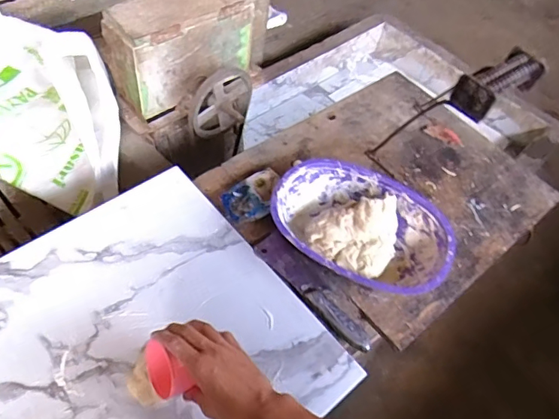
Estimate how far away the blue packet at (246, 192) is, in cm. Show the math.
Edge pixels: (223, 209), (279, 177)
True span ≈ 11.6 cm
Span in pixels = √((279 - 223)² + (209 - 177)²) = 64 px
Focal length ≈ 460 px
Depth = focal length × true span / span in pixels = 460 × 11.6 / 64 = 83.4 cm
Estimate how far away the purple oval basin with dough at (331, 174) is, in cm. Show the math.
Edge pixels: (275, 184), (450, 271)
True span ≈ 33.8 cm
Span in pixels = √((450 - 275)² + (271 - 184)²) = 195 px
Depth = focal length × true span / span in pixels = 460 × 33.8 / 195 = 79.7 cm
